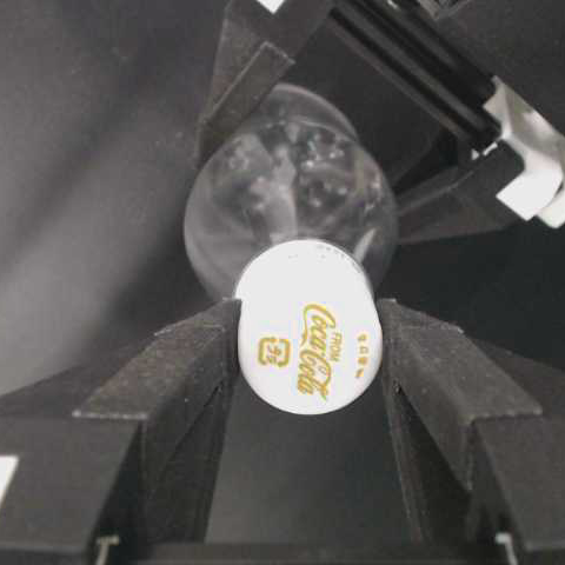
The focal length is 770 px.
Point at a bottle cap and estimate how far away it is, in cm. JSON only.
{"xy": [310, 326], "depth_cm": 15.5}
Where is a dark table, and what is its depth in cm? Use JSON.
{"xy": [38, 177], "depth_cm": 34.2}
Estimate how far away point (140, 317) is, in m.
0.369
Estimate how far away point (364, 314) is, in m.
0.155
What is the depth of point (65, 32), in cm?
32.1
